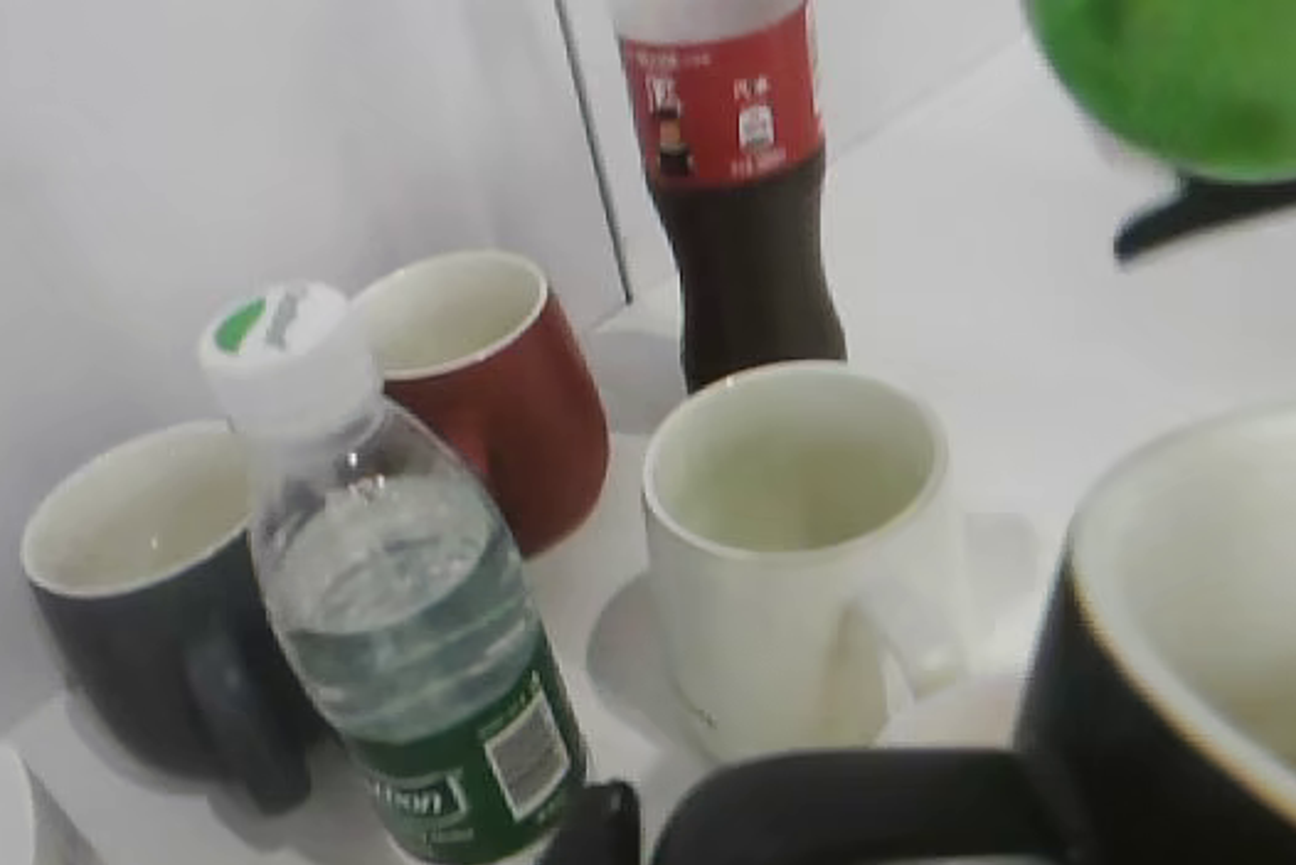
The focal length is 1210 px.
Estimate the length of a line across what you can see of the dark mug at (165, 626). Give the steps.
True size ≈ 10.6 cm
Edge pixels: (116, 447), (208, 782)
Size in pixels = √((208 − 116)² + (782 − 447)²) = 347 px
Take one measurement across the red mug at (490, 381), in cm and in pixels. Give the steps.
True size ≈ 11.0 cm
Edge pixels: (430, 260), (566, 534)
Size in pixels = √((566 − 430)² + (534 − 260)²) = 306 px
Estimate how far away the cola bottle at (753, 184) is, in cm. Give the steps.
True size ≈ 5.5 cm
Edge pixels: (651, 196), (823, 177)
Size in pixels = √((823 − 651)² + (196 − 177)²) = 173 px
Distance = focal length × true size / size in pixels = 1210 × 5.5 / 173 = 38.5 cm
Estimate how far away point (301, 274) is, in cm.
44.7
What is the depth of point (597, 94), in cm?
50.7
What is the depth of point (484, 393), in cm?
39.2
